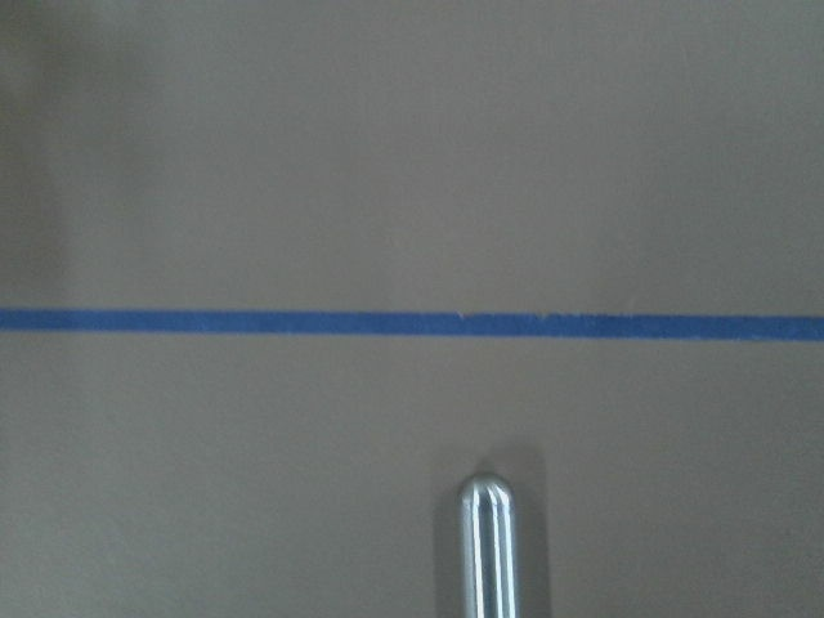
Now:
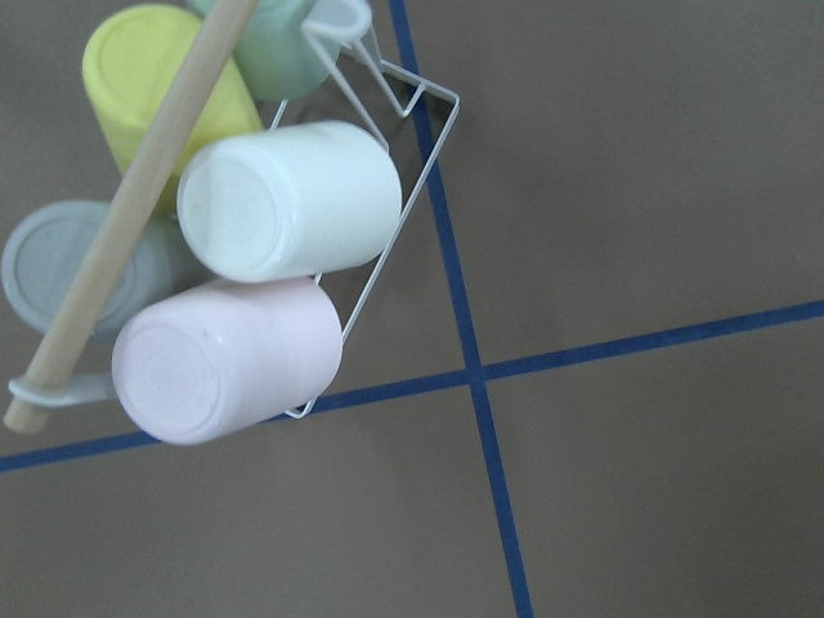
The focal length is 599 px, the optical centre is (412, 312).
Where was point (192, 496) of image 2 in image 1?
out of view
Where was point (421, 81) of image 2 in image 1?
out of view
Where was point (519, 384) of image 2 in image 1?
[8, 341]
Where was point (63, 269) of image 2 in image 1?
out of view
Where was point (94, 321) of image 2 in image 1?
out of view
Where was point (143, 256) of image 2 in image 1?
out of view
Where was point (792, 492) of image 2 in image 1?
[321, 557]
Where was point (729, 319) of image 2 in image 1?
[285, 312]
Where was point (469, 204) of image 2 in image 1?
out of view
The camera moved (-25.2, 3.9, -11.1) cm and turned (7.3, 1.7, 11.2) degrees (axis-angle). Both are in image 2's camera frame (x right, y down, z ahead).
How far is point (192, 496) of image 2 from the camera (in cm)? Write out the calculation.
In image 1: out of view, so can't triangulate
Depth by eye ≈ 38.9 cm
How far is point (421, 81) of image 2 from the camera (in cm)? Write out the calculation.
In image 1: out of view, so can't triangulate
Depth by eye ≈ 37.8 cm
